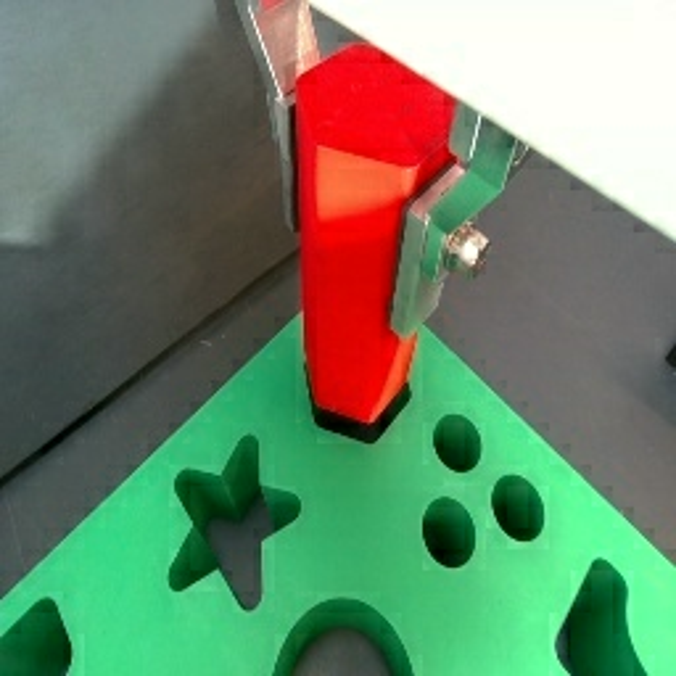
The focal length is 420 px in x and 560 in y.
**The surface at column 128, row 489 or the surface at column 421, row 650: which one is nearer the camera?**
surface at column 421, row 650

**how far apart the surface at column 489, row 613 and the surface at column 54, row 310
I need it in inches. Digits only.**
9.9

**What is the direct line distance between the surface at column 410, row 302 and the surface at column 209, row 524 (inches)? Digits only.**
5.9

**Give the depth of the surface at column 521, row 613 relative to the camera. I need it in inches. Digits only.**
6.2

**How far away does the surface at column 489, row 613 sit from the point where this was shot (inches)? Digits only.**
6.2

**Which would the camera see as farther away: the surface at column 410, row 302 or the surface at column 54, row 310?**
surface at column 54, row 310

**The surface at column 421, row 650 is how far from the surface at column 128, row 489 (inches)? Digits only.**
5.2

**What depth would a depth sensor at the camera report for the surface at column 209, row 524 (inches)? Digits only.**
8.7

